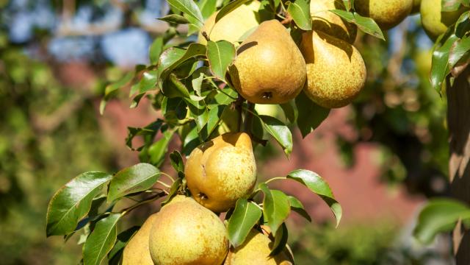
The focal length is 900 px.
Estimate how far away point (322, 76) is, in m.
0.897
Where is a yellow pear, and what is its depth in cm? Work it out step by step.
Location: (268, 65)
Edges: (264, 103), (273, 20)
Apparent span = sqrt((273 - 264)**2 + (103 - 20)**2) = 83 px
Actual span ~ 7.9 cm
Distance = focal length * actual span / apparent span = 900 * 7.9 / 83 = 85.7 cm
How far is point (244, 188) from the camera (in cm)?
86.2
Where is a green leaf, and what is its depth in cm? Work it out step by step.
Location: (73, 202)
Edges: (46, 234), (100, 172)
Apparent span = sqrt((100 - 46)**2 + (234 - 172)**2) = 82 px
Actual span ~ 8.2 cm
Distance = focal length * actual span / apparent span = 900 * 8.2 / 82 = 90.0 cm
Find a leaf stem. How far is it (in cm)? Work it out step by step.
Location: (142, 202)
Edges: (121, 213), (164, 193)
Apparent span = sqrt((164 - 121)**2 + (213 - 193)**2) = 47 px
Actual span ~ 4.9 cm
Distance = focal length * actual span / apparent span = 900 * 4.9 / 47 = 93.8 cm
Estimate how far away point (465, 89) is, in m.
1.070
